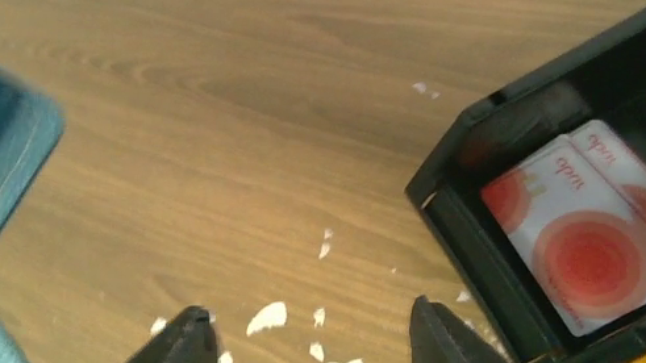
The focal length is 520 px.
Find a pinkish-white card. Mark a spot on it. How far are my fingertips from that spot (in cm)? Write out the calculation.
Where the fingertips would meet: pixel (315, 334), depth ≈ 9.6 cm
Pinkish-white card: pixel (595, 257), depth ≈ 25.3 cm
Ahead = object depth - fingertip depth = 25.3 - 9.6 = 15.7 cm
Right of the fingertips ≈ 14.0 cm
Down from the fingertips ≈ 1.7 cm
Total distance = sqrt(ahead^2 + right^2 + down^2) = sqrt(15.7^2 + 14.0^2 + 1.7^2) = 21.1 cm
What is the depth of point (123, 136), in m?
0.399
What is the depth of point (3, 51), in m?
0.488
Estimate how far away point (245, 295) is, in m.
0.317
